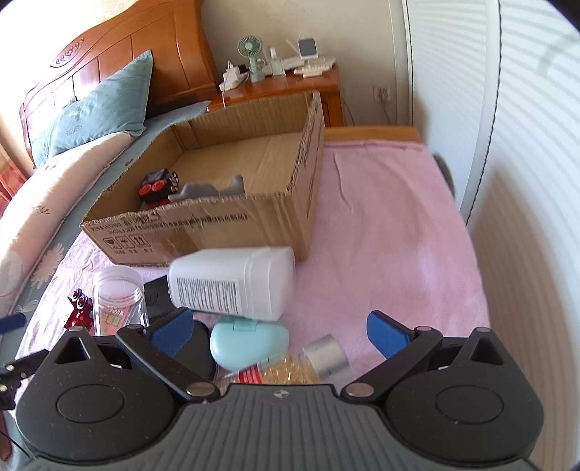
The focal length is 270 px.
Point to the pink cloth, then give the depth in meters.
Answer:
(392, 225), 0.243 meters

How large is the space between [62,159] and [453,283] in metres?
1.237

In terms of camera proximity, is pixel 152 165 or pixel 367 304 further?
pixel 152 165

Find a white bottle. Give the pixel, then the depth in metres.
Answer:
(232, 286), 0.172 metres

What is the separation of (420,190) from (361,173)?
7.6cm

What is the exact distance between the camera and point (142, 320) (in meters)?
0.222

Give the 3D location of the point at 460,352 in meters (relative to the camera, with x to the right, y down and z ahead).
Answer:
(0.055, 0.032, 0.065)

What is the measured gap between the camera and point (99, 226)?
0.788 feet

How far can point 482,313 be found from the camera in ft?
0.535

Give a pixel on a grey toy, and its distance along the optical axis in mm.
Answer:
(207,190), 255 mm

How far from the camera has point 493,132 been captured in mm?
357

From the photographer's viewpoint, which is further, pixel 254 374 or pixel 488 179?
pixel 488 179

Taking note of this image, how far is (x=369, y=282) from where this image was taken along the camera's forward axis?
211 mm

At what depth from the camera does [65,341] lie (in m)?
0.066

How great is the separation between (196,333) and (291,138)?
295mm

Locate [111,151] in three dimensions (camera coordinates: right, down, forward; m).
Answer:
(-0.617, -0.353, 0.794)

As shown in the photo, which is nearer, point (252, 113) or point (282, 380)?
point (282, 380)

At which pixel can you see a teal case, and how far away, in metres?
(250, 342), 0.179 metres

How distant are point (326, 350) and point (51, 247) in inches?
31.50

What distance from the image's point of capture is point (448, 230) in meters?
0.220

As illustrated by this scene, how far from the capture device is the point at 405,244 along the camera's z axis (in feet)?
0.737
